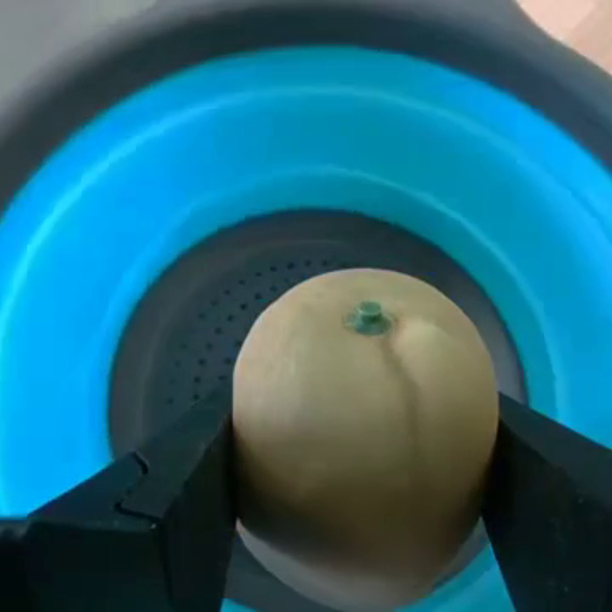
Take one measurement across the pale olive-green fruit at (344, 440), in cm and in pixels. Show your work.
Physical size ≈ 4.1 cm
Opposite edges: (235, 440), (495, 440)
Size in the image = 495 − 235 = 260 px
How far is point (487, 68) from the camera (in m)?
0.162
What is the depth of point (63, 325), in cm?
15.4
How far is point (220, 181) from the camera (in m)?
0.186
